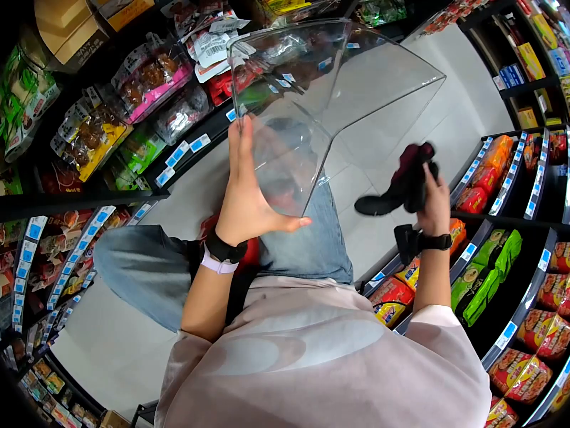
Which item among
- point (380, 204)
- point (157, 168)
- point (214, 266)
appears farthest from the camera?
point (157, 168)

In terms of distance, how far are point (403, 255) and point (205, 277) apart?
1.050 ft

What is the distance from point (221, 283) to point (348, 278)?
273 mm

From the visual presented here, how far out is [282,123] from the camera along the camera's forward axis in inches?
17.02

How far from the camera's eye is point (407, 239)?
12.74 inches

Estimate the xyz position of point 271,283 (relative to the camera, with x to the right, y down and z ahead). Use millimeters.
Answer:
(-24, 123, 376)

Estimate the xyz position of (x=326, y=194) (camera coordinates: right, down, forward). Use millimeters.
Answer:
(84, -40, 440)

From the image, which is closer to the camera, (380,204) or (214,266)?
(214,266)

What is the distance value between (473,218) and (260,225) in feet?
3.457

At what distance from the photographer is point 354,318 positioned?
22.9 centimetres

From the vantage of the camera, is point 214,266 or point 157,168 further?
point 157,168

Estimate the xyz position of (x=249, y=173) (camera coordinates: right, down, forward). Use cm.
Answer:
(-4.2, -4.8, 25.4)

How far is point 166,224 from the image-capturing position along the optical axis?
86.8 centimetres

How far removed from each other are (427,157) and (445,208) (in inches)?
3.54

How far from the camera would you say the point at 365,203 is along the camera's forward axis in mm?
393

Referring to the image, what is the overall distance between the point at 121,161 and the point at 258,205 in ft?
2.190

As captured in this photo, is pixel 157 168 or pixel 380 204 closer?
pixel 380 204

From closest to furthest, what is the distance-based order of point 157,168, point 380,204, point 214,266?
1. point 214,266
2. point 380,204
3. point 157,168

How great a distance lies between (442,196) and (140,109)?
62.5 cm

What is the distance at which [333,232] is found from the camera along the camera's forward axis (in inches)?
16.87

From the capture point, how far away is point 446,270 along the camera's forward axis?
0.290 metres

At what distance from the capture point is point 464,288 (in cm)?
52.8

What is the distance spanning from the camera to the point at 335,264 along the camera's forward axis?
421mm
